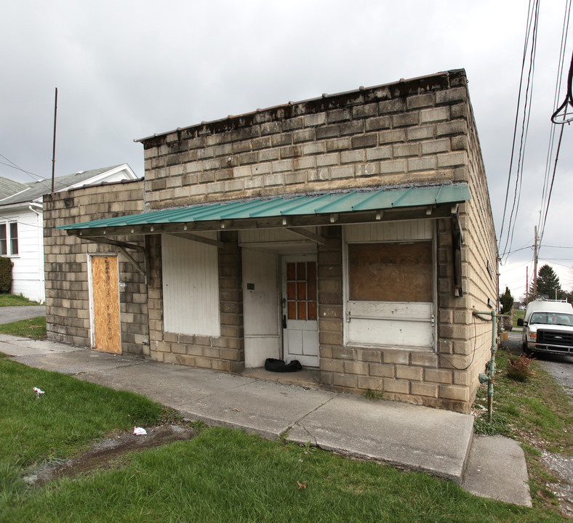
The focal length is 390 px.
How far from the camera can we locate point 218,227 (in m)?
5.32

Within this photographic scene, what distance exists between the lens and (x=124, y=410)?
479cm

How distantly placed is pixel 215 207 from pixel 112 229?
1664 mm

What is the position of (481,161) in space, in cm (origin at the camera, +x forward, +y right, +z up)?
(759, 377, 194)

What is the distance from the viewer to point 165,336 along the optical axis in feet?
25.3

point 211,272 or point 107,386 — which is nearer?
point 107,386

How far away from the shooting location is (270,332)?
721cm

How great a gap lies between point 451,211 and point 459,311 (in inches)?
60.6

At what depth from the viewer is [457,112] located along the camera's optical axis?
16.7ft

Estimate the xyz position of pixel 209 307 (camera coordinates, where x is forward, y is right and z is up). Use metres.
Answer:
(7.16, -1.40, -0.84)

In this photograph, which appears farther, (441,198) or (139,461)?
(441,198)

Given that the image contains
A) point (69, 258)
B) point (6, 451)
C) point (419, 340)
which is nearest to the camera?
point (6, 451)

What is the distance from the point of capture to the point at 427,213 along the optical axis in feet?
14.2

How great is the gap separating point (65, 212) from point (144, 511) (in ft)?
27.5

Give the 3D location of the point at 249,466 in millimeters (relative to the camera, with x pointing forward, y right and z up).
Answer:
(3525, -337, -1847)

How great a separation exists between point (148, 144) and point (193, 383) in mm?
4835

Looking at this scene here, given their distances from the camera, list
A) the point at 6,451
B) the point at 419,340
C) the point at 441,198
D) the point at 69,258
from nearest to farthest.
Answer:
1. the point at 6,451
2. the point at 441,198
3. the point at 419,340
4. the point at 69,258

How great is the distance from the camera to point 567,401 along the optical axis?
23.4 feet

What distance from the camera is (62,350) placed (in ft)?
28.1

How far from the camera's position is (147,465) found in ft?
11.5

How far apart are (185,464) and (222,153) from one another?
16.8 ft

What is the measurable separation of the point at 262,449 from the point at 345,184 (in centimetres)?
376

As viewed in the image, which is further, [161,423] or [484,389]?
[484,389]
